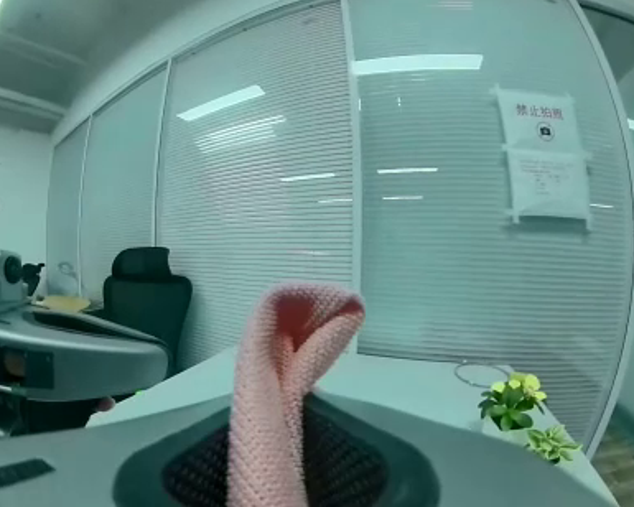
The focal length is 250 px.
From the camera, how far is the cloth seen at x=275, y=461? Reply in plain English.
Answer:
The estimated depth of the cloth seen at x=275, y=461 from the camera is 0.060 metres.
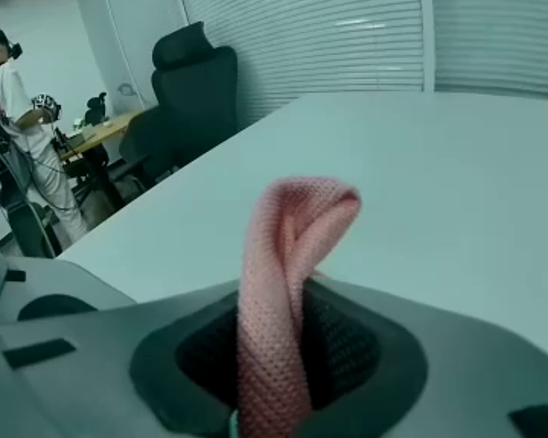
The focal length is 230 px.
From the camera, how far is the cloth seen at x=280, y=326? Reply in plain English.
Answer:
The estimated depth of the cloth seen at x=280, y=326 from the camera is 0.079 metres.
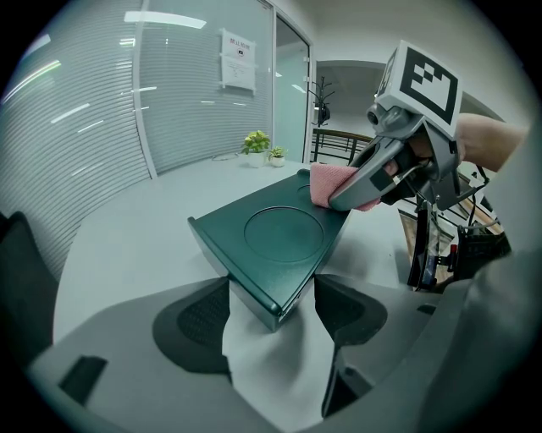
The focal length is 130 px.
From the camera, how far is the cloth seen at x=327, y=182? Reply in plain English.
Answer:
The estimated depth of the cloth seen at x=327, y=182 from the camera is 0.137 metres.
